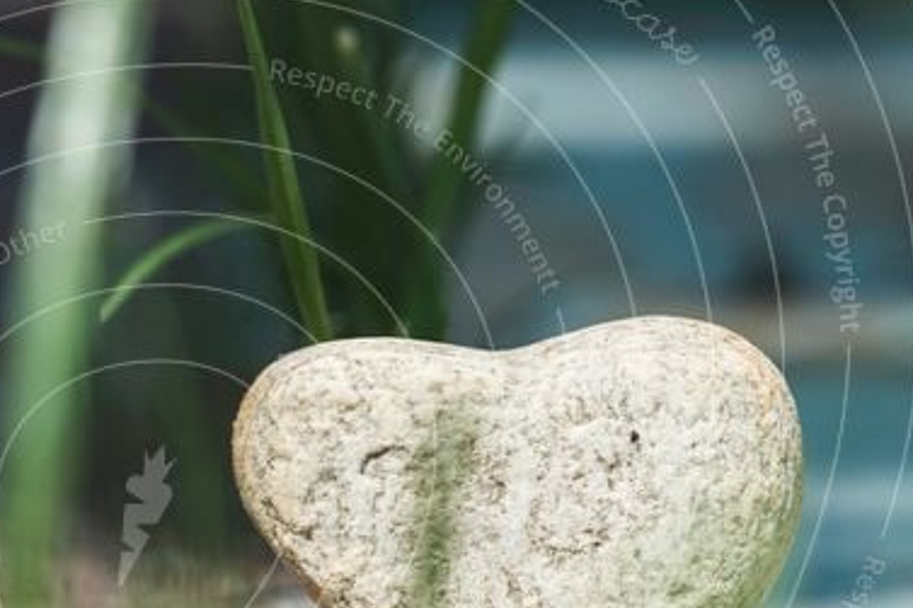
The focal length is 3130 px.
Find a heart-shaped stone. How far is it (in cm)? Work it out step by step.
Pixel: (533, 522)
Edges: (238, 488), (785, 551)
Apparent size = √((785 - 238)² + (551 - 488)²) = 551 px
Actual size ≈ 5.3 cm
Depth = focal length × actual size / apparent size = 3130 × 5.3 / 551 = 30.1 cm
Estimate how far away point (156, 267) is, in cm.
31.1
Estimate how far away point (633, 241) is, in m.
0.324
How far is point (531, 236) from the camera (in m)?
0.321
